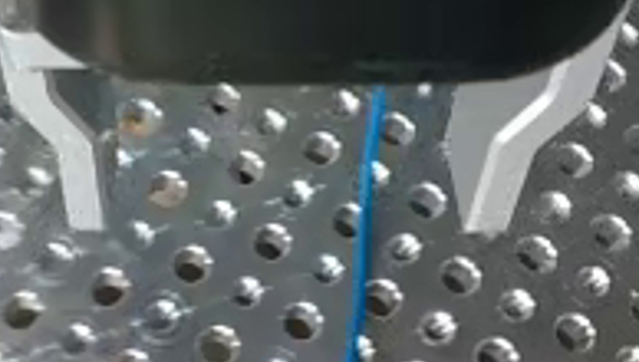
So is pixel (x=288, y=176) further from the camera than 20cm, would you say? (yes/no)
yes
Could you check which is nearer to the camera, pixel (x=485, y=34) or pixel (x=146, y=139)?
The nearer one is pixel (x=485, y=34).
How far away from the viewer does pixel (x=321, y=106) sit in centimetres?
Looks like 25.4cm.
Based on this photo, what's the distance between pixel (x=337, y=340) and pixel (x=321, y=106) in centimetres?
They're about 6.0cm apart.
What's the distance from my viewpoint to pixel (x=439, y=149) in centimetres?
That's 25.6cm.
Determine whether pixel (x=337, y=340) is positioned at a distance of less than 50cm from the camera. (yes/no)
yes
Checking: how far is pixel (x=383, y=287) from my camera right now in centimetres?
Maybe 23.8cm.
